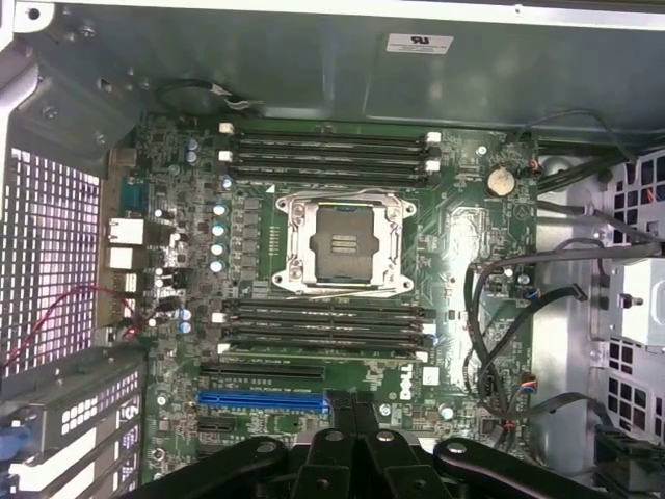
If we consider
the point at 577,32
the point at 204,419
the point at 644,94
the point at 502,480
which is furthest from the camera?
the point at 204,419

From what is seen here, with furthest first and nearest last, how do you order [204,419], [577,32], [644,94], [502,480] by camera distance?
[204,419], [644,94], [577,32], [502,480]

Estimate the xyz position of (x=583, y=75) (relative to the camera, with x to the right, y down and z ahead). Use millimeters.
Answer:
(136, -96, 218)

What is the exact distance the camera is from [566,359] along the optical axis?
318 mm

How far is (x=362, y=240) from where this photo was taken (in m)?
0.304

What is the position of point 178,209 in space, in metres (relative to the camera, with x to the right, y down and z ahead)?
(-0.116, -0.034, 0.308)

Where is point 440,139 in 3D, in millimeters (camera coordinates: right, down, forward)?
(79, -84, 298)

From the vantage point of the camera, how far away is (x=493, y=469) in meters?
0.094

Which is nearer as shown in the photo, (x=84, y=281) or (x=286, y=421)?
(x=84, y=281)

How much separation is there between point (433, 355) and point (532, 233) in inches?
4.67

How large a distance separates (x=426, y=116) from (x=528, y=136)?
0.266 ft

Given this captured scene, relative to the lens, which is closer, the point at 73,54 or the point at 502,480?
the point at 502,480

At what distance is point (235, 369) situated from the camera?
11.96 inches

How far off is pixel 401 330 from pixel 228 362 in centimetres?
13.1

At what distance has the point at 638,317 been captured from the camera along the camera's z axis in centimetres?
22.3

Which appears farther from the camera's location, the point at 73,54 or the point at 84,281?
the point at 84,281

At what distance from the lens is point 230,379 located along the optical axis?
11.99 inches

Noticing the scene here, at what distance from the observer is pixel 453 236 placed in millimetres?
308

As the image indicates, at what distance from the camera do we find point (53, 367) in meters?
0.231

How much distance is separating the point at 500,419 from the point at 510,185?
17.5 cm

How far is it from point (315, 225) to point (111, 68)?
0.157 metres

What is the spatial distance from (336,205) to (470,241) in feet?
0.343

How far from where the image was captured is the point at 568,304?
0.319m
